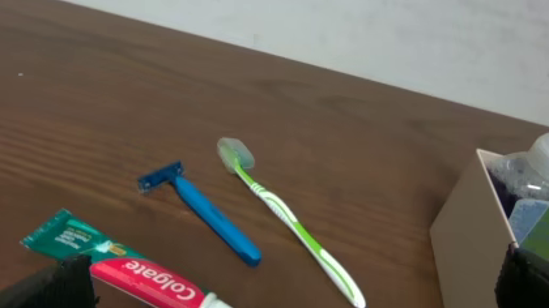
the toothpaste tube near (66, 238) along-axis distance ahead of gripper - 14.2 cm.
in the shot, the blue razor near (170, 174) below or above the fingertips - Above.
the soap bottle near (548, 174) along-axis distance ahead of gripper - 17.3 cm.
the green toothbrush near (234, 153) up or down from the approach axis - Down.
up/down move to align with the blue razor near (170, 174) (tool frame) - Down: 11.7 cm.
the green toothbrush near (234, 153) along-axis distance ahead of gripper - 26.3 cm.
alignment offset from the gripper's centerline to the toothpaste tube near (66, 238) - Left: 14.4 cm and down: 11.5 cm.
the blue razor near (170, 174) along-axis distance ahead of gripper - 22.1 cm.
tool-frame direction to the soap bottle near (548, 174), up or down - Down.
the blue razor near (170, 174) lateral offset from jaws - Left: 9.6 cm.
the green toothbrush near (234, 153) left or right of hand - Left.
